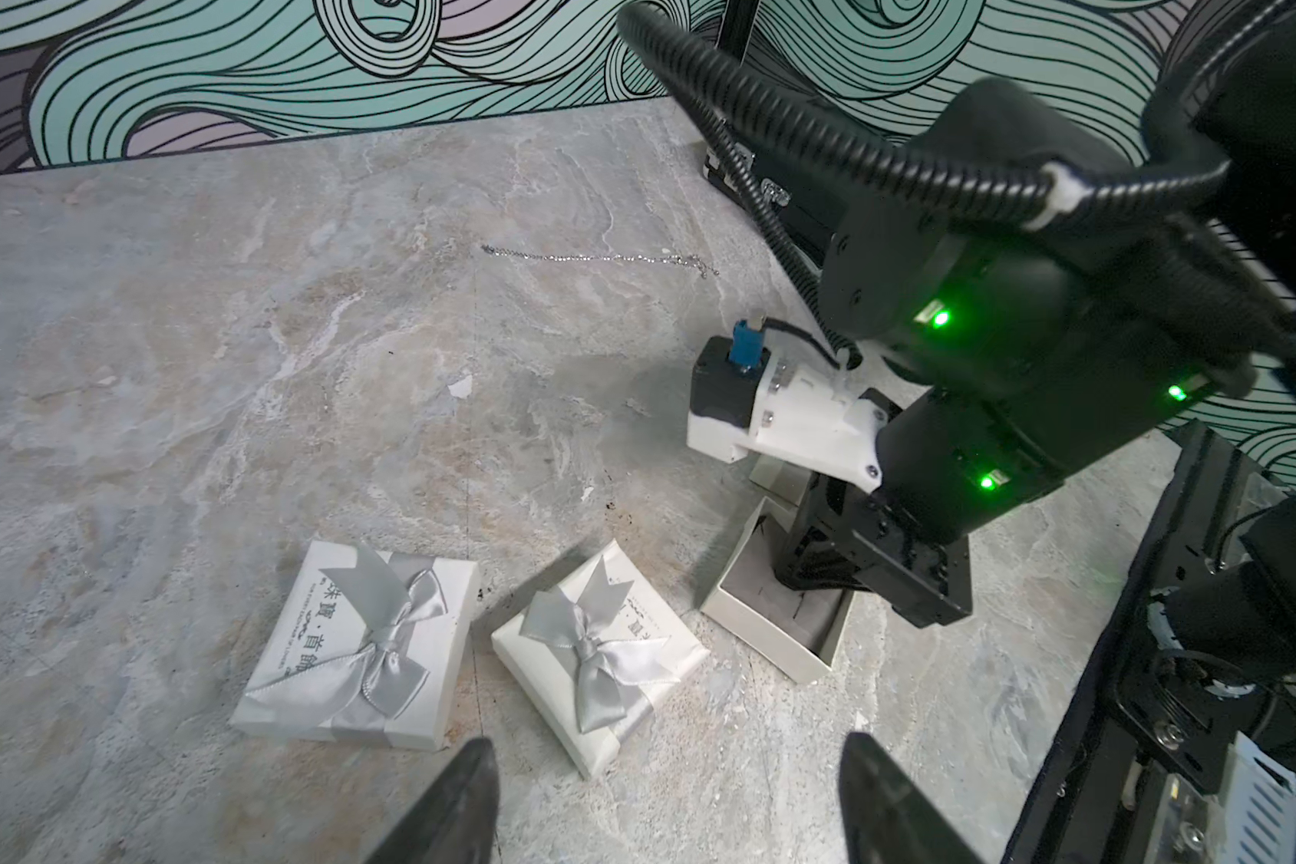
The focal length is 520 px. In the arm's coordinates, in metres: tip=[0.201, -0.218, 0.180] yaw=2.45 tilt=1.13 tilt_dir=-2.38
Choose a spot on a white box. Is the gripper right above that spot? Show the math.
White box: pixel (321, 632)
Going straight down, the gripper lands at: (578, 828)
Gap right in the image ~ -0.116 m
Gap up in the image ~ 0.061 m
Image right, in the arm's axes = (cos(yaw), sin(yaw)) = (cos(2.45), sin(2.45)) = (-0.770, 0.638)
Image up, in the arm's axes = (-sin(yaw), cos(yaw)) = (-0.638, -0.770)
Move = gap right * image right + gap up * image up = -0.116 * (-0.770, 0.638) + 0.061 * (-0.638, -0.770) = (0.050, -0.121) m
Goal = tip + move = (0.201, -0.218) + (0.050, -0.121) = (0.251, -0.339) m
Length of the move = sqrt(0.050**2 + (-0.121)**2) = 0.131 m
Lined up (within 0.02 m)? 0.131 >= 0.02, so no
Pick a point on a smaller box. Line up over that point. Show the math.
Smaller box: pixel (787, 623)
Going straight down, the gripper lands at: (578, 828)
Gap right in the image ~ 0.104 m
Gap up in the image ~ 0.088 m
Image right, in the arm's axes = (cos(yaw), sin(yaw)) = (cos(2.45), sin(2.45)) = (-0.770, 0.638)
Image up, in the arm's axes = (-sin(yaw), cos(yaw)) = (-0.638, -0.770)
Move = gap right * image right + gap up * image up = 0.104 * (-0.770, 0.638) + 0.088 * (-0.638, -0.770) = (-0.136, -0.001) m
Goal = tip + move = (0.201, -0.218) + (-0.136, -0.001) = (0.065, -0.219) m
Length of the move = sqrt((-0.136)**2 + (-0.001)**2) = 0.136 m
Lined up before moving (within 0.02 m)? 0.136 >= 0.02, so no
